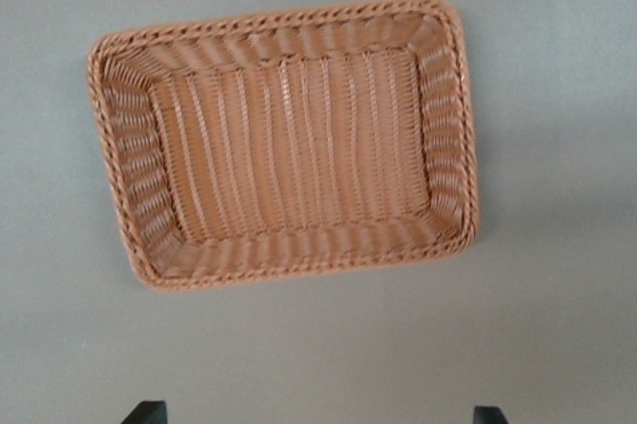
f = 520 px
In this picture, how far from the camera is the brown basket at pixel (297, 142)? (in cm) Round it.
The brown basket at pixel (297, 142) sits about 55 cm away.
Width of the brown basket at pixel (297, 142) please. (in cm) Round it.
Close to 25 cm.
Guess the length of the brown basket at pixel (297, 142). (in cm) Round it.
Around 35 cm, longest side.
